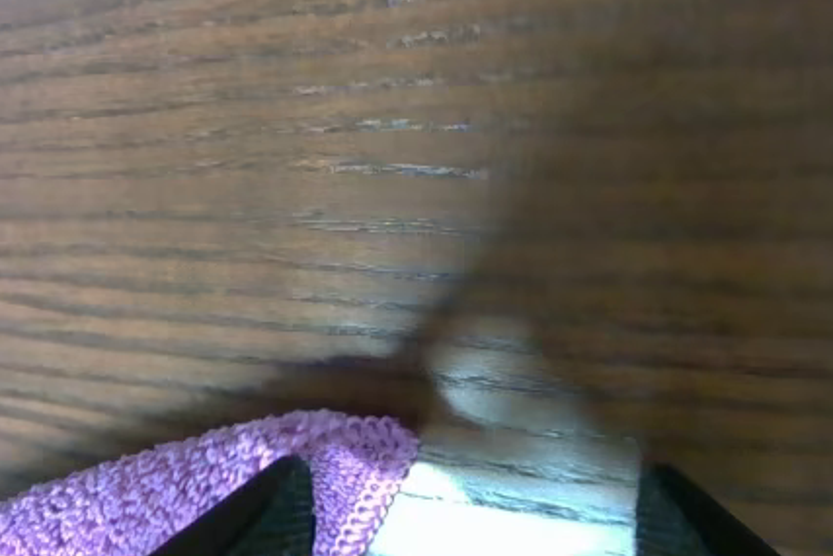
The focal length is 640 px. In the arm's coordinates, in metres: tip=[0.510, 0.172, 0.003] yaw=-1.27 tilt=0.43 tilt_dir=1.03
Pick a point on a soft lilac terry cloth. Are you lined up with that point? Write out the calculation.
Soft lilac terry cloth: at (26, 555)
Where the gripper would land: (494, 478)
Gap right in the image ≈ -0.097 m
Gap up in the image ≈ -0.026 m
Image right, in the arm's axes = (cos(yaw), sin(yaw)) = (cos(-1.27), sin(-1.27)) = (0.296, -0.955)
Image up, in the arm's axes = (-sin(yaw), cos(yaw)) = (0.955, 0.296)
Move = gap right × image right + gap up × image up = -0.097 × (0.296, -0.955) + (-0.026) × (0.955, 0.296) = (-0.054, 0.085) m
New position = tip + move = (0.510, 0.172) + (-0.054, 0.085) = (0.456, 0.257) m
Distance to move = √((-0.054)² + 0.085²) = 0.101 m
Lined up (within 0.02 m)? 0.101 ≥ 0.02, so no
